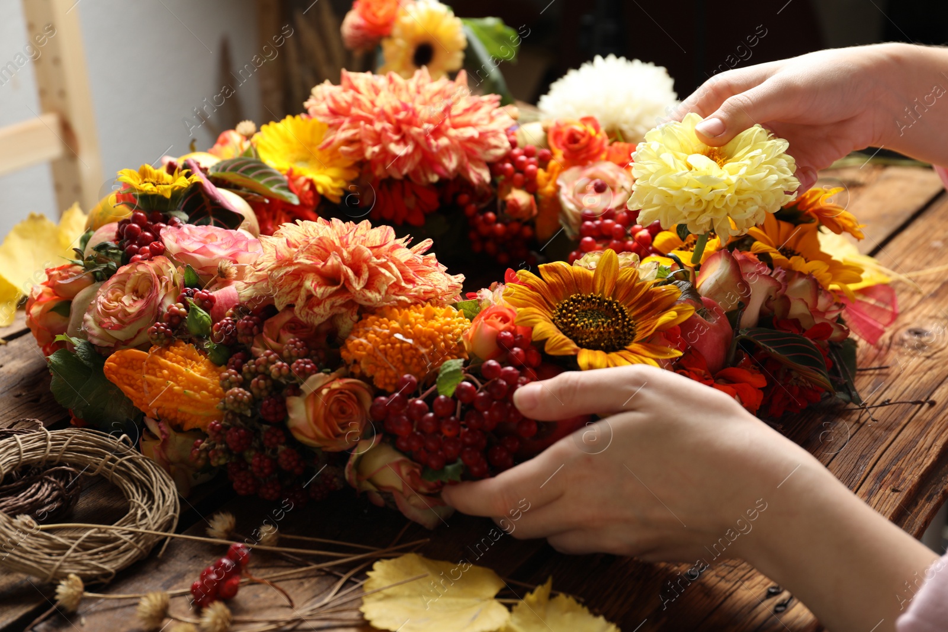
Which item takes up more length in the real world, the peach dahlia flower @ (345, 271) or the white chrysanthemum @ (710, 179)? the peach dahlia flower
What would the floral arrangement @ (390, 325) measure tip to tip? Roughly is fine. 42 centimeters
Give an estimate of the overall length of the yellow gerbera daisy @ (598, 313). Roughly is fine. 9 centimeters
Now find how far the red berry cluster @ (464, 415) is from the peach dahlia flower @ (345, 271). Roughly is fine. 9 centimeters
